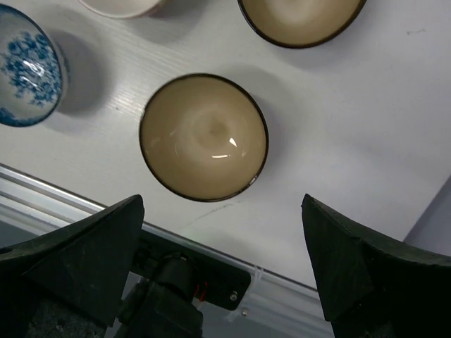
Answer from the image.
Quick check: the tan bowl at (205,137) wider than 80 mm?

Yep

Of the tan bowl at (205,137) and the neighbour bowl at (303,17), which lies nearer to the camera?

neighbour bowl

